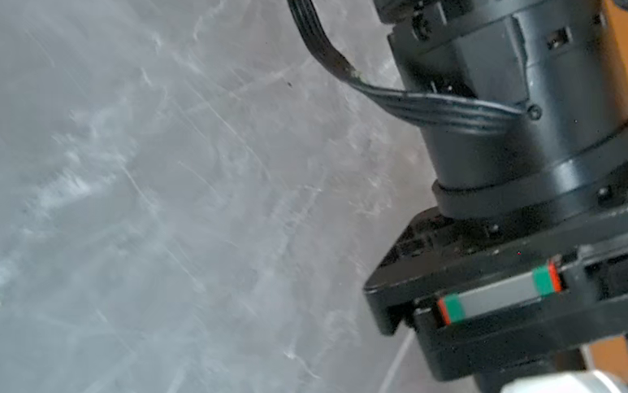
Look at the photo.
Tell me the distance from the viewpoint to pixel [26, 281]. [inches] Roughly 12.4 inches from the viewpoint.
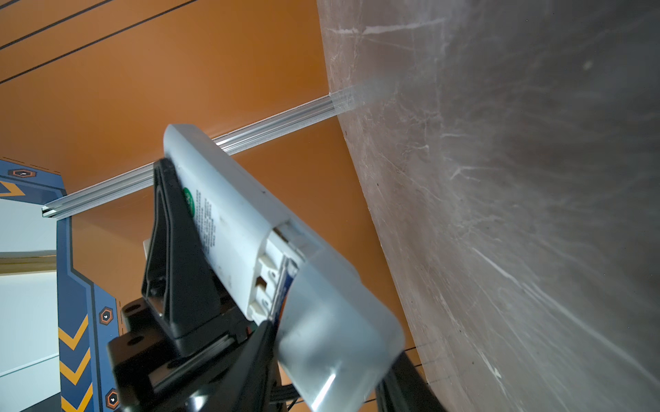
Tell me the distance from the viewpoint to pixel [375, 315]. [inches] Roughly 2.7 inches from the viewpoint.
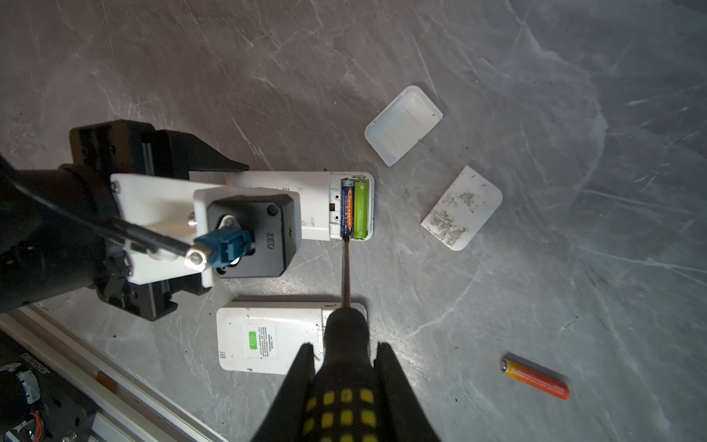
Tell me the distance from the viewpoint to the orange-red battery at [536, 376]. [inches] Roughly 7.2 inches from the viewpoint.
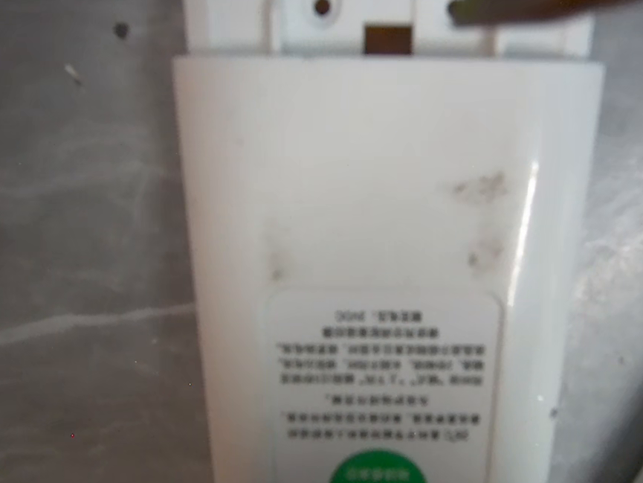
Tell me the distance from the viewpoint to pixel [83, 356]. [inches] Roughly 3.8 inches from the viewpoint.
